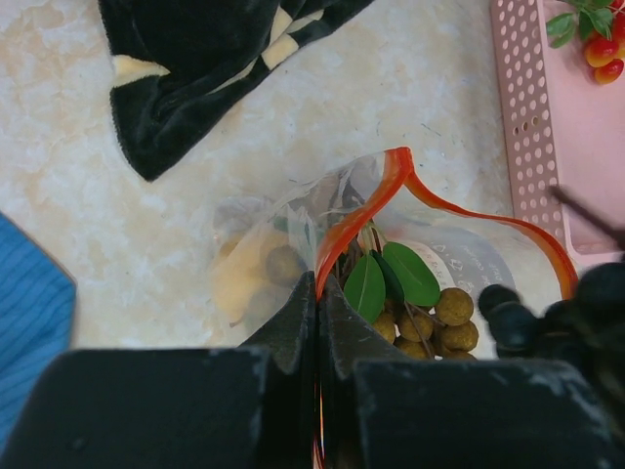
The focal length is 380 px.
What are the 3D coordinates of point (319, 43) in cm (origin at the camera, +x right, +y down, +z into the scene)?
(0.2, -19.5, 38.6)

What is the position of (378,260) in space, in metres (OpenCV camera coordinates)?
(0.032, 0.013, 0.203)

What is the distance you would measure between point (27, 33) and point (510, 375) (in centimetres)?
48.6

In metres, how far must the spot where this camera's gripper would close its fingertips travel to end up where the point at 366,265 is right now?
0.060

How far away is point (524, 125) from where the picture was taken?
1.208ft

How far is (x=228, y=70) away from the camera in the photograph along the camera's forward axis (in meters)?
0.346

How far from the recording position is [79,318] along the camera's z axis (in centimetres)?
35.4

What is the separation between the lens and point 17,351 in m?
0.342

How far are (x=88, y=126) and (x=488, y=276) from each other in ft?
1.220

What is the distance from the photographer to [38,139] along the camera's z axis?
35.8 centimetres

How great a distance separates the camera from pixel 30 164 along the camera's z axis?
0.356 m

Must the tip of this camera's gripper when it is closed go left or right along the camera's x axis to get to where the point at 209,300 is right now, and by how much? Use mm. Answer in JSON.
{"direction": "left", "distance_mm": 104}

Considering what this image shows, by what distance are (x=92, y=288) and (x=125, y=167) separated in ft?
0.390

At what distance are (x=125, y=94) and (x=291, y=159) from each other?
160 millimetres

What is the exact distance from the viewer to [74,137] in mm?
361

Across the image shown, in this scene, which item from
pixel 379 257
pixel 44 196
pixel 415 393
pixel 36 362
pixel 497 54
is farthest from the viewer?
pixel 497 54

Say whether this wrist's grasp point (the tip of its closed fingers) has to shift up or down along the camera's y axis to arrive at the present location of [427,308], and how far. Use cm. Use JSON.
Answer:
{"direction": "down", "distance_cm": 2.0}

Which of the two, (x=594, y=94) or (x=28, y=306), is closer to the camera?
(x=28, y=306)

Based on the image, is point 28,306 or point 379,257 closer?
point 379,257

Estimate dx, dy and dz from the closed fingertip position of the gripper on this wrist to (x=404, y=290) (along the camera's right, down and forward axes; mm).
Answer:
(45, 10, 52)

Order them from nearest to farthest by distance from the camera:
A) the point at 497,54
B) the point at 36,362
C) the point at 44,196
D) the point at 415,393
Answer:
the point at 415,393, the point at 36,362, the point at 44,196, the point at 497,54

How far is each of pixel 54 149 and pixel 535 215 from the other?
0.460m

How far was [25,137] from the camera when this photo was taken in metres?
0.357

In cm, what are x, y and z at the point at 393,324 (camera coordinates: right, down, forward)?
(3.9, 4.7, 19.8)

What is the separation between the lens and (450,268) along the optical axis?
21.2 cm

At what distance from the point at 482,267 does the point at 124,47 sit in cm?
35.4

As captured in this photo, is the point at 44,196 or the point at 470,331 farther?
the point at 44,196
